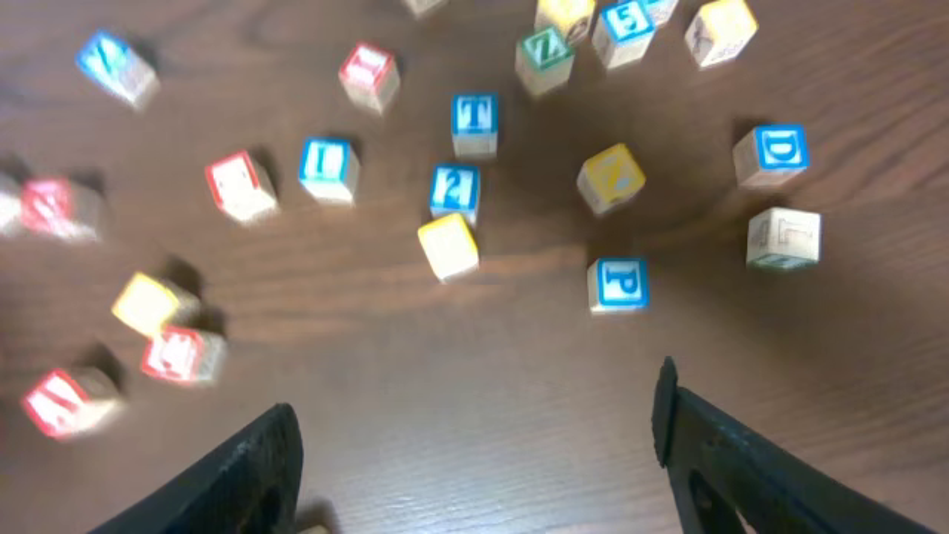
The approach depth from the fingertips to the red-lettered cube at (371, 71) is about 281 millimeters.
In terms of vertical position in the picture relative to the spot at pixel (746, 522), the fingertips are further up.
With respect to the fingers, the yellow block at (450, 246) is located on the left.
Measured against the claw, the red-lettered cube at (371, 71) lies left.
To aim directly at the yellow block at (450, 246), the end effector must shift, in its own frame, down.
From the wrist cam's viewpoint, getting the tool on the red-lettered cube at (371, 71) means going up.
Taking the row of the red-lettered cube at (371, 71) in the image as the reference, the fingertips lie below it.
